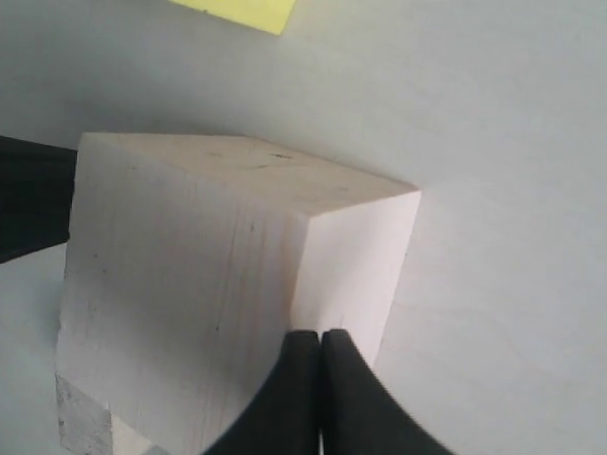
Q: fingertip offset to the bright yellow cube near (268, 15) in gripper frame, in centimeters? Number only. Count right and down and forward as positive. [-1.7, -8.1, 10.4]
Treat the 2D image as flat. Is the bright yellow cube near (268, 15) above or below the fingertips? above
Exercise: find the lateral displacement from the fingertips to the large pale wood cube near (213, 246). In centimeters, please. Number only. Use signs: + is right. -2.6
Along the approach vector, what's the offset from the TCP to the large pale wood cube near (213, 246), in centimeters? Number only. 1.4
